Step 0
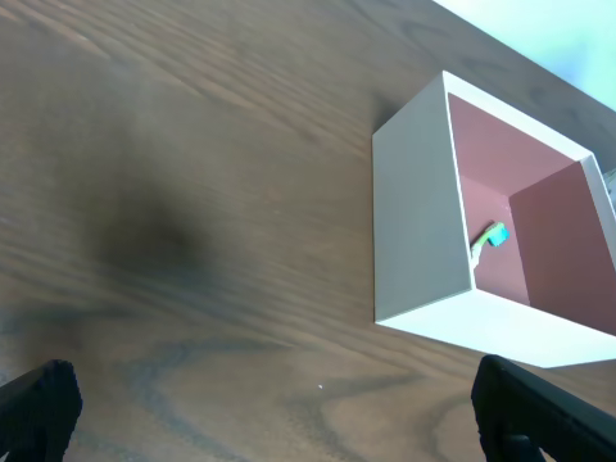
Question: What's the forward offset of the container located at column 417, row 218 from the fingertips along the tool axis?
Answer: 0.214 meters

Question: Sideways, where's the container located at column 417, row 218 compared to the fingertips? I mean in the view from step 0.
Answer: 0.114 meters right

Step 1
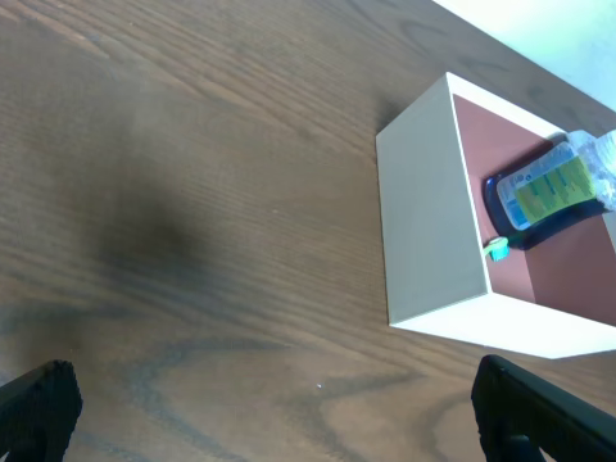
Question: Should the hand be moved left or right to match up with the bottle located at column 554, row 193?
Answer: Right

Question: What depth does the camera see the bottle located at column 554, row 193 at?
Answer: 0.368 meters

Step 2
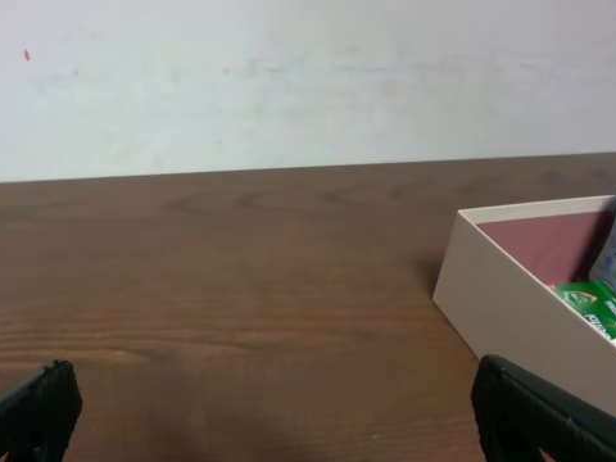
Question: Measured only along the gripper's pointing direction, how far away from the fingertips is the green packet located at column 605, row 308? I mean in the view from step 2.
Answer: 0.182 meters

